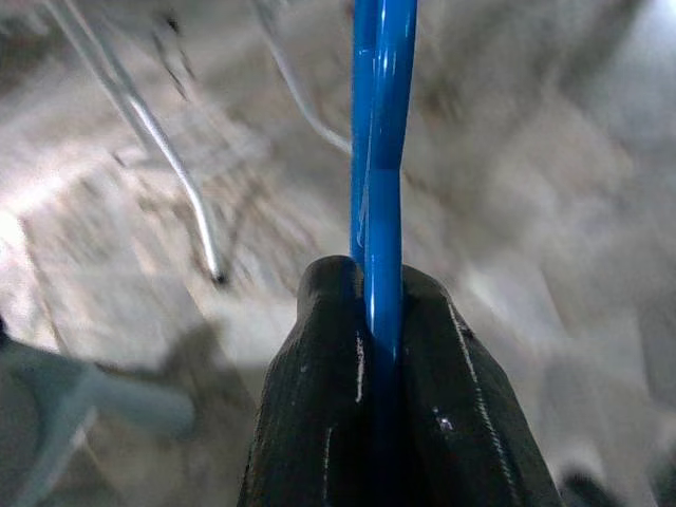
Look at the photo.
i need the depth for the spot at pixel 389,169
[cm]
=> Approx. 7.7 centimeters
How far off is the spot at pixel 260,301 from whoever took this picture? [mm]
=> Approx. 909 millimeters
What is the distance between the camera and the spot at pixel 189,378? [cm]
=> Approx. 85.7 centimeters
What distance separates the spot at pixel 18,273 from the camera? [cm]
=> Approx. 104.4 centimeters
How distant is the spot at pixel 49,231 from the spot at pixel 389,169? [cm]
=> Approx. 128.0 centimeters
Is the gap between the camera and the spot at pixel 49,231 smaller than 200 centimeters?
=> Yes
